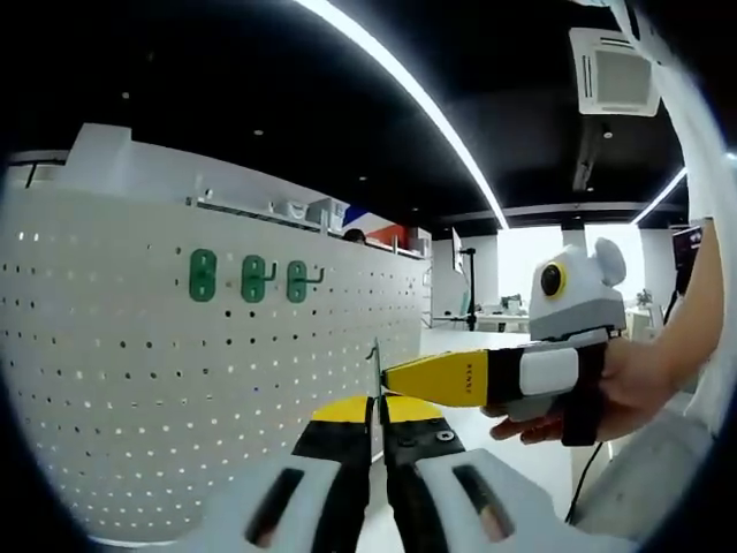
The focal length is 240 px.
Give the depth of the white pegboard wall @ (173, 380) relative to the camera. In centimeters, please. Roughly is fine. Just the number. 14
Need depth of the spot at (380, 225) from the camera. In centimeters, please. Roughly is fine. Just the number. 452
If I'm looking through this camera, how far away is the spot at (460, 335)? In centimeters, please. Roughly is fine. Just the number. 170
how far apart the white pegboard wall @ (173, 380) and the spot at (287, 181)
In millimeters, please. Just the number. 3312
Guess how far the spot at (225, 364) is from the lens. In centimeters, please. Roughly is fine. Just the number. 18
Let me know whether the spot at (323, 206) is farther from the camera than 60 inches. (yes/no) Yes.
